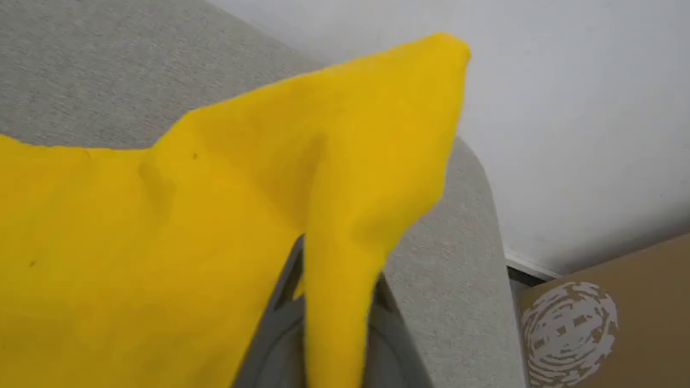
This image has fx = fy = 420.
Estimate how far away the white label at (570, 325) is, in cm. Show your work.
Physical size ≈ 17.2 cm
Opposite edges: (564, 284), (578, 381)
Size in pixels = sqrt((578 - 564)^2 + (381 - 284)^2) = 98 px
Depth = focal length * physical size / size in pixels = 420 * 17.2 / 98 = 73.7 cm
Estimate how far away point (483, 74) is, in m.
0.53
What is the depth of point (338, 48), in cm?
52.5
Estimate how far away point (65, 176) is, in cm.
20.0
